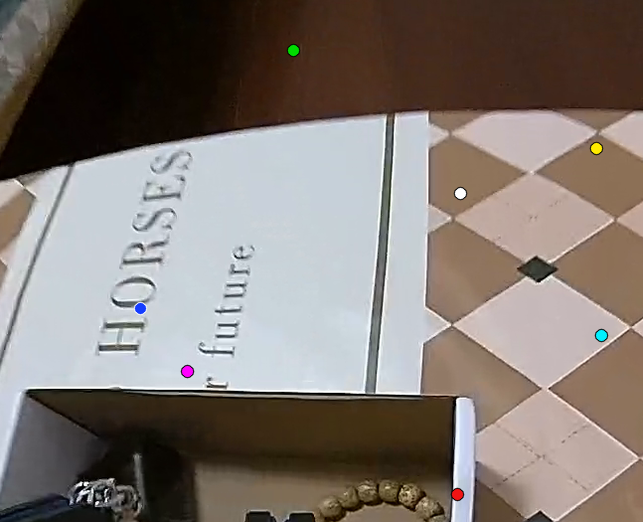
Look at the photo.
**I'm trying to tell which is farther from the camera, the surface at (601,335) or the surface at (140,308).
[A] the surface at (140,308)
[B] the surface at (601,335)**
A

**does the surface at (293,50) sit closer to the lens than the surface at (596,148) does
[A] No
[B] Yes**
A

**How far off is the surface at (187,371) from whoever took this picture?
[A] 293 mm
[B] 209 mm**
A

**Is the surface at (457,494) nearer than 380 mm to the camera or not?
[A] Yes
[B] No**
A

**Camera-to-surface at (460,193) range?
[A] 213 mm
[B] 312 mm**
B

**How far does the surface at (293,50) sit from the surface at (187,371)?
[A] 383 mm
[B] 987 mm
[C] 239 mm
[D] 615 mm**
B

